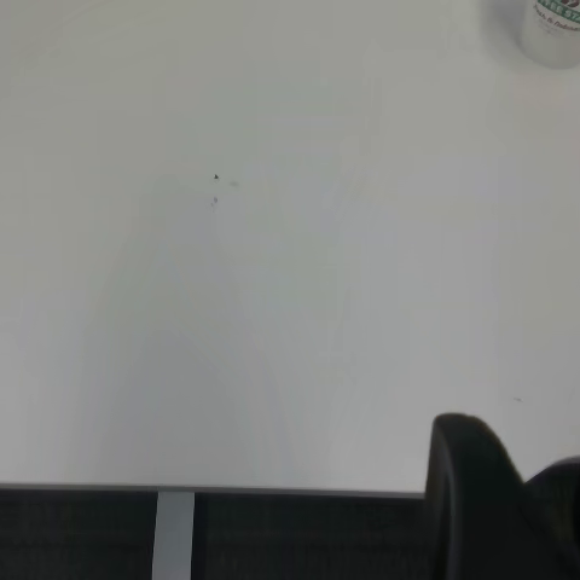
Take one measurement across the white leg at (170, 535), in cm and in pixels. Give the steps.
Real span ~ 5.9 cm
Edges: (155, 535), (191, 537)
Apparent span = sqrt((191 - 155)**2 + (537 - 535)**2) = 36 px
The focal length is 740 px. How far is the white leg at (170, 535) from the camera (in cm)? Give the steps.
Distance from the camera = focal length * real span / apparent span = 740 * 5.9 / 36 = 121.3 cm
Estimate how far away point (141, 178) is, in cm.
56.0
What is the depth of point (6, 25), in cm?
62.5
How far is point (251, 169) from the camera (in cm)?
56.3
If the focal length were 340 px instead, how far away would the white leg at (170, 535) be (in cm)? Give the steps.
Distance from the camera = focal length * real span / apparent span = 340 * 5.9 / 36 = 55.7 cm
